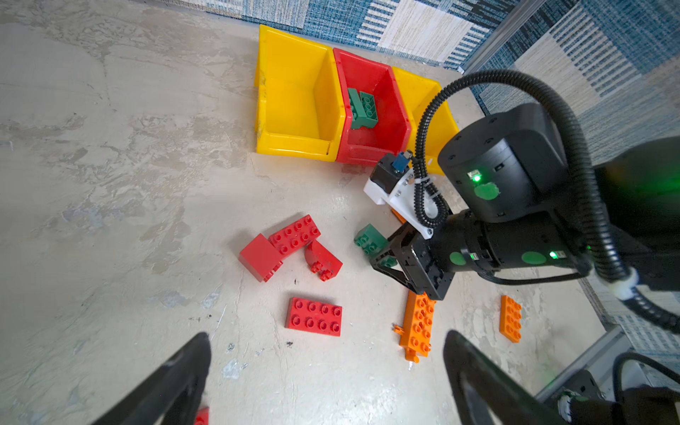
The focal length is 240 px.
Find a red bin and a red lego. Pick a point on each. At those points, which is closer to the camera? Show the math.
Red bin: pixel (367, 75), depth ≈ 44.4 cm
Red lego: pixel (312, 316), depth ≈ 27.8 cm
Depths: 27.8 < 44.4
Closer to the camera: red lego
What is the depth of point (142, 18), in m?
0.378
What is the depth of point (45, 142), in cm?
26.4
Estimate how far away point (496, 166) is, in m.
0.164
